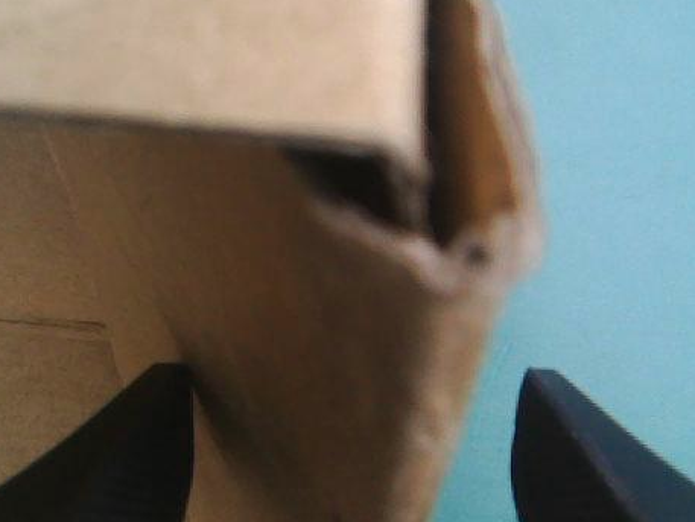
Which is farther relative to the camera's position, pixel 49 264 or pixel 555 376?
pixel 49 264

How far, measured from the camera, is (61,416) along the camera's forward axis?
0.769 ft

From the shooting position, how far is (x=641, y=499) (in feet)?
0.27

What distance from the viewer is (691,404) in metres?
0.23

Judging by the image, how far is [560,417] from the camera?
101mm

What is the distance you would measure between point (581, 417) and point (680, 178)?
0.497 feet

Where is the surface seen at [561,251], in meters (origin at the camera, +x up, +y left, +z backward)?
(0.003, -0.066, -0.232)

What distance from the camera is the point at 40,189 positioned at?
0.23 meters

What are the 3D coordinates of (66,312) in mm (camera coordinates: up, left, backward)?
(-16, 87, -234)

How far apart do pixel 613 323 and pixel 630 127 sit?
60mm

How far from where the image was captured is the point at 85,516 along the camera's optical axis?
0.08 m

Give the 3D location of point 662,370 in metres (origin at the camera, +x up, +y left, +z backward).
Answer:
(-0.033, -0.096, -0.233)

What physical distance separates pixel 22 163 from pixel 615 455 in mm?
199

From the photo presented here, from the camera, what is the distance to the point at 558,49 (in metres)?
0.23

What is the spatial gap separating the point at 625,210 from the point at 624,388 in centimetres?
5.4

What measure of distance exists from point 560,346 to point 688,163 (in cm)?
6.7

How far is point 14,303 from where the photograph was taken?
0.23 metres

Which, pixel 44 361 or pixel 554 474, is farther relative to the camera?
pixel 44 361

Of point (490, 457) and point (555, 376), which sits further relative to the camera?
point (490, 457)

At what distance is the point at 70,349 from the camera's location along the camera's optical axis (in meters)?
0.23
